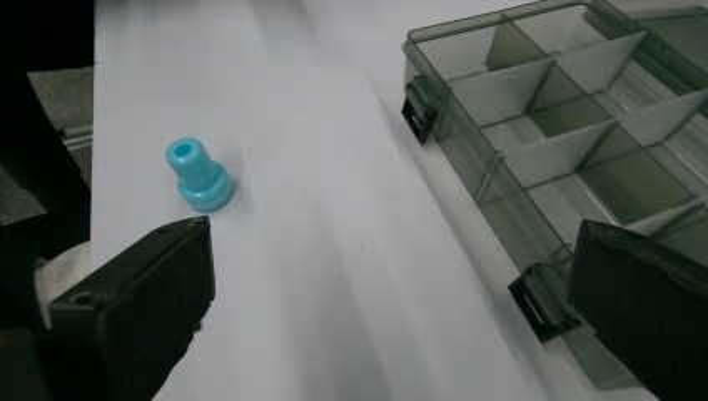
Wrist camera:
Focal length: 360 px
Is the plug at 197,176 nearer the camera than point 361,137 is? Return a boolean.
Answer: True
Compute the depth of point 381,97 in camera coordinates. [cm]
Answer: 24.1
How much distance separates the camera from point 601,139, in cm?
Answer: 17.9
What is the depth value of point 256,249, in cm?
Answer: 18.4
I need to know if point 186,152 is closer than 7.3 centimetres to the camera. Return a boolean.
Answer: False
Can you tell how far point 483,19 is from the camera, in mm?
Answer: 218
